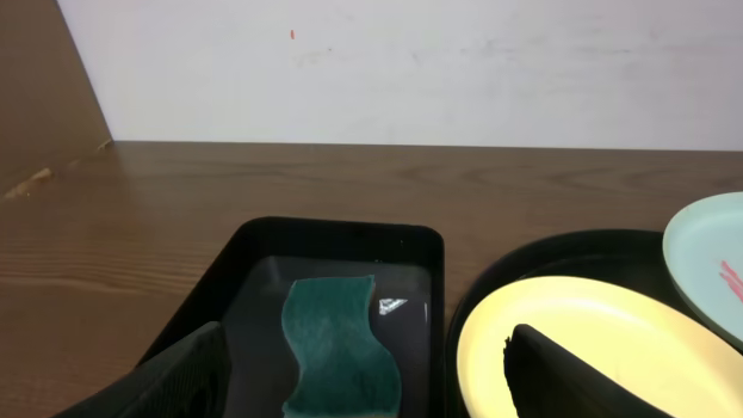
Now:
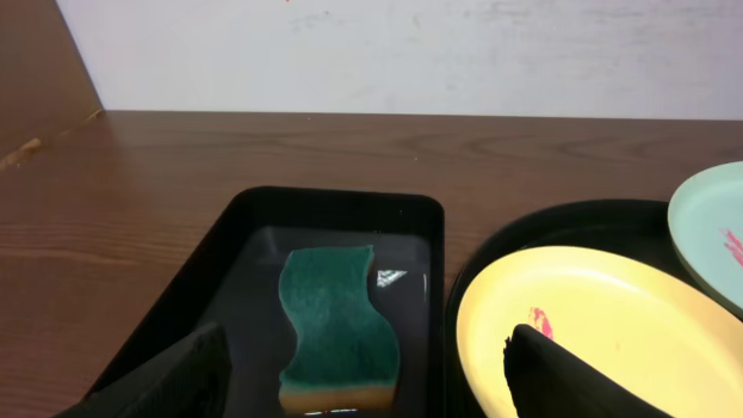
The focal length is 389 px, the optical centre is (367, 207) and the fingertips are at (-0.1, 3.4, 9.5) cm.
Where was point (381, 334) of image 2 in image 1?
[382, 365]
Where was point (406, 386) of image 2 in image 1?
out of view
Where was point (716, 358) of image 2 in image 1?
[716, 390]
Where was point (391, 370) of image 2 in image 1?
[393, 402]
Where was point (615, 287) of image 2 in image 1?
[614, 317]
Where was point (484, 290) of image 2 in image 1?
[484, 320]
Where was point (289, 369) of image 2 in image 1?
[292, 400]
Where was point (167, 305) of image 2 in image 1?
[173, 334]
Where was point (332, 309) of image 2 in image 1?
[334, 339]
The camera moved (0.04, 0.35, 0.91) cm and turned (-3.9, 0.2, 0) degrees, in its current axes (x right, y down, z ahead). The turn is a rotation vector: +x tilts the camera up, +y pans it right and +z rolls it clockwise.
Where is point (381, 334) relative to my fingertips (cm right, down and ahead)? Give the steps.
Same point in image 1: (382, 365)
Lens distortion: small
Corrected for the turn = (382, 365) rotated by (3.9, -0.2, 0) degrees = (380, 335)
Shift in x = 380 - 381 = -1 px, too small to triangulate
Depth ≈ 24.0 cm
Right of the camera = (x - centre x) * depth / focal length = (381 - 367) * 24.0 / 389 = 0.9 cm
Down from the camera = (y - centre y) * depth / focal length = (334 - 207) * 24.0 / 389 = 7.8 cm
Offset = (right, down, depth) - fingertips = (0.9, 7.8, 24.0) - (-0.1, 3.4, 9.5) = (1.0, 4.4, 14.5) cm
Would the fingertips close on that exact spot? no
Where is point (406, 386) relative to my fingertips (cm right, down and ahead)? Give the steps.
Same point in image 1: out of view, so can't triangulate
Depth ≈ 24.2 cm
Right of the camera = (x - centre x) * depth / focal length = (406 - 367) * 24.2 / 389 = 2.4 cm
Down from the camera = (y - centre y) * depth / focal length = (386 - 207) * 24.2 / 389 = 11.1 cm
Offset = (right, down, depth) - fingertips = (2.4, 11.1, 24.2) - (-0.1, 3.4, 9.5) = (2.5, 7.7, 14.7) cm
Would the fingertips close on that exact spot? no
